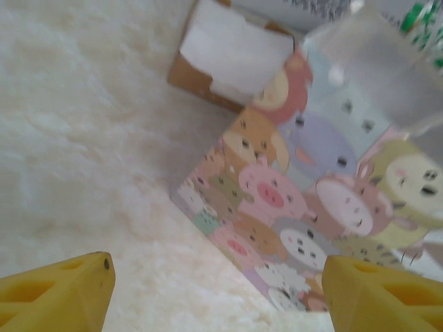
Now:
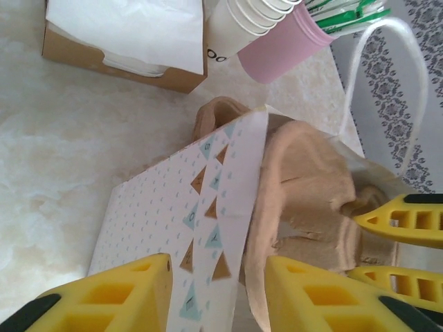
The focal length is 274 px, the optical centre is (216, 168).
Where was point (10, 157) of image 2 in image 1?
[128, 141]
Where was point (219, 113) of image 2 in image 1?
hidden
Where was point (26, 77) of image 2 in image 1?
[153, 92]
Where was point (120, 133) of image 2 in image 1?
[211, 144]
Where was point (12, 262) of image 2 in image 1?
[107, 219]
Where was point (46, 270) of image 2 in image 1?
[130, 235]
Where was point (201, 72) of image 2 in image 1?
hidden
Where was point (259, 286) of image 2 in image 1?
moved
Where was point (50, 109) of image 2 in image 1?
[163, 116]
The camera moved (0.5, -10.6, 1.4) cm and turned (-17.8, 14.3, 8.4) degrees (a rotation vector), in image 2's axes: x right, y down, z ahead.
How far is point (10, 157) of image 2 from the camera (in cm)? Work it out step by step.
Match in image 1: (128, 141)
Lens distortion: small
Corrected for the turn = (128, 141) rotated by (17.8, -14.3, -8.4) degrees = (21, 62)
Disparity in y = 62 − 157 = -95 px
Pixels from centre = 62 − 168 = -106 px
Depth = (focal length × move down − pixels from centre × move ahead) / disparity = (274 × (-10.6) − (-106) × 1.4) / (-95) = (-2904.4 − (-148.4)) / (-95) = -2756 / (-95) = 29.0 cm
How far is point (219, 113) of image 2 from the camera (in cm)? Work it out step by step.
Match in image 1: hidden, so can't triangulate
Depth ≈ 39.7 cm
